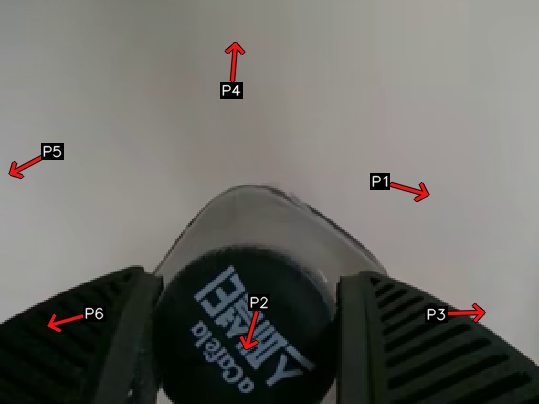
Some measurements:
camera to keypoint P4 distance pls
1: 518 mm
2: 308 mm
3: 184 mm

2

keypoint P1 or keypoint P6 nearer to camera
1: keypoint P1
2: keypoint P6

2

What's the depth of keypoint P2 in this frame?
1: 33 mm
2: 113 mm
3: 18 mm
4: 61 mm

2

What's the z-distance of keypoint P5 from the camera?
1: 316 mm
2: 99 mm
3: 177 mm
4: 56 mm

1

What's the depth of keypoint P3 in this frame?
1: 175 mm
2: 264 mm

2

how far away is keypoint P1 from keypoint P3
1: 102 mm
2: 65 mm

2

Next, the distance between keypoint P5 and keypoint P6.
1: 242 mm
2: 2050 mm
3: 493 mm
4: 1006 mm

1

